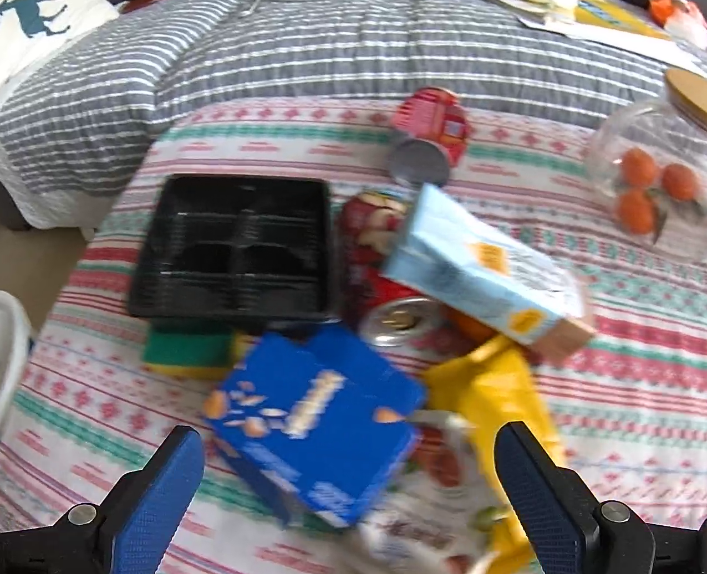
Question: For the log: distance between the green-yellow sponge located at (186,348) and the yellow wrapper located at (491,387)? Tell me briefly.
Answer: 6.8 inches or so.

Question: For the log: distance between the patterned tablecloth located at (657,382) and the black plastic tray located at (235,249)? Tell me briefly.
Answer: 11.1 inches or so.

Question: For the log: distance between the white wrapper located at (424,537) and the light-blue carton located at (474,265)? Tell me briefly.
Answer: 5.0 inches or so.

